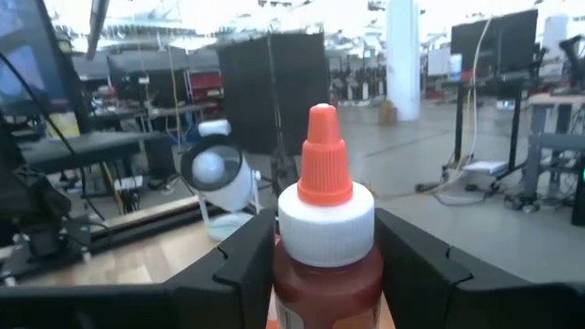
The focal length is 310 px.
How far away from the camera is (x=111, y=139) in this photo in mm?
1036

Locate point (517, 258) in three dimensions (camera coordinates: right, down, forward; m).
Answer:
(1.313, 0.545, 1.759)

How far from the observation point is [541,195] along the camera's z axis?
239.8 cm

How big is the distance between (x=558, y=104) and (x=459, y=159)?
3.448 feet

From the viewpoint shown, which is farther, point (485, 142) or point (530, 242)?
point (485, 142)

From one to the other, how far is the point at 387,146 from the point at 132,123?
3.433 metres

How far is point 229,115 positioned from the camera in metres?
4.787

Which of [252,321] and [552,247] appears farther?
[552,247]

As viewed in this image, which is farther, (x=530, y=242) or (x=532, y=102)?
(x=532, y=102)

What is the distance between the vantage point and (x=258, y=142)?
14.664 feet

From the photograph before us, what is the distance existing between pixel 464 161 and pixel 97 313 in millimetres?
3558

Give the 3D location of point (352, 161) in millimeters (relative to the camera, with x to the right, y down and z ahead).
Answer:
(756, -41, 3887)

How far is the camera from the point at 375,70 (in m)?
5.494

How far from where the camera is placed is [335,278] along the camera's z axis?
0.083 m

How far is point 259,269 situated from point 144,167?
4.126 metres

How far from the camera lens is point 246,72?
423.1 cm

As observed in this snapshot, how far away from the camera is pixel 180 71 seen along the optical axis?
4.652 metres

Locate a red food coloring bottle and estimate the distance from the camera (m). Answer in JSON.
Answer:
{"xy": [326, 250], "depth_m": 0.080}
